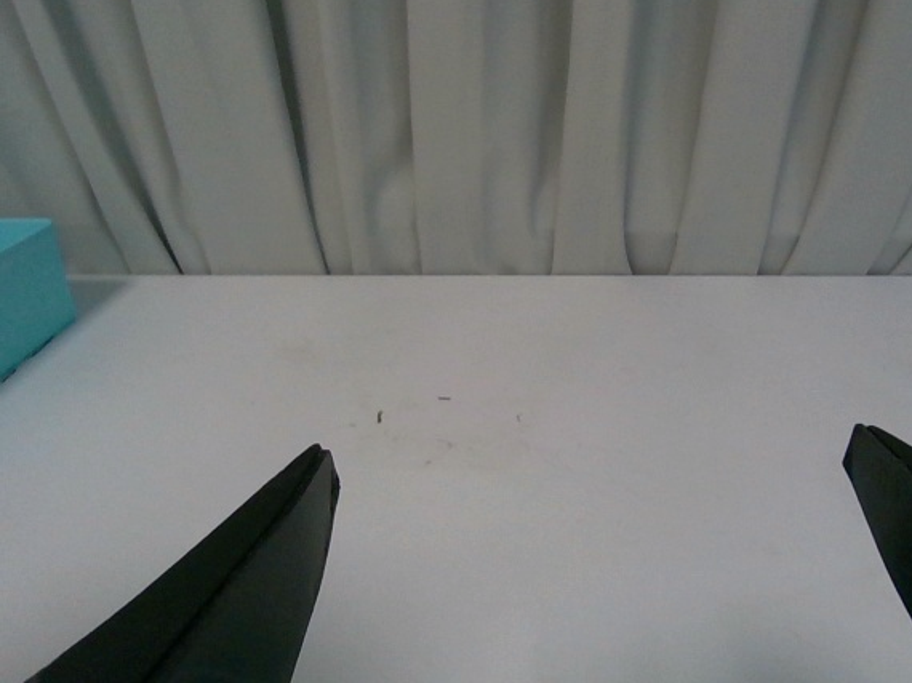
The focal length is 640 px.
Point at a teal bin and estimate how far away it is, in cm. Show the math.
Position in the image: (37, 307)
Opposite edges: (37, 219), (37, 351)
Apparent size = 351 - 219 = 132 px
Actual size ≈ 11.8 cm
Distance = focal length * actual size / apparent size = 640 * 11.8 / 132 = 57.2 cm
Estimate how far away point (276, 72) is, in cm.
54.3
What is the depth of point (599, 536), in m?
0.394
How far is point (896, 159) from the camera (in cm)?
56.9
